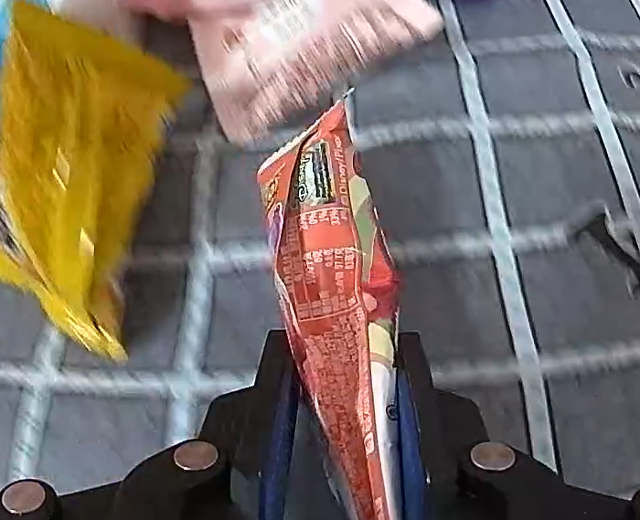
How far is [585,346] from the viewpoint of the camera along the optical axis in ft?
0.43

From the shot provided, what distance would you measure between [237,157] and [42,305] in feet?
0.24

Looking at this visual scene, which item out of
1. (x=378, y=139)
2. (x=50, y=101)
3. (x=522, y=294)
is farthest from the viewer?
(x=378, y=139)

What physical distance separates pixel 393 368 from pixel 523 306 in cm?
5.5

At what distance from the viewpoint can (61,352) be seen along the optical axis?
5.68 inches

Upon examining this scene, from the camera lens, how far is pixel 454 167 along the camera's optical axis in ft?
0.53

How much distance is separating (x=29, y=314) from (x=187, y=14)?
0.377 ft

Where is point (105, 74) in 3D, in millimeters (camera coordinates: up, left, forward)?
(47, 56, 133)

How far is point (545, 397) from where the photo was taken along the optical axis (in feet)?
0.42

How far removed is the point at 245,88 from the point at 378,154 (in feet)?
0.16

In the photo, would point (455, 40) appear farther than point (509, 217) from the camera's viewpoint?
Yes

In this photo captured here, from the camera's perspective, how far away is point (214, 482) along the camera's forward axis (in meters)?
0.08

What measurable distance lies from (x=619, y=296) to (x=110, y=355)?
13.8 centimetres

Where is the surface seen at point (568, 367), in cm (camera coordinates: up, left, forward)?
(-2.8, -6.2, 13.1)

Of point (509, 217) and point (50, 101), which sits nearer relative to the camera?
point (50, 101)

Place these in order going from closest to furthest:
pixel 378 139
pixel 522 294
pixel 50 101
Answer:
pixel 50 101
pixel 522 294
pixel 378 139

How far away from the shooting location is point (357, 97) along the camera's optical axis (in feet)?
0.58

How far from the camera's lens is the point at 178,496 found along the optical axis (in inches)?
2.88

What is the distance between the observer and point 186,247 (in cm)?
15.8

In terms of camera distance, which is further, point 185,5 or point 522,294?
point 185,5

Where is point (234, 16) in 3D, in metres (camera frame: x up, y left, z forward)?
(0.082, 0.030, 0.177)

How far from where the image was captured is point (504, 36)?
184mm

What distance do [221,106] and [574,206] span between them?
0.372ft
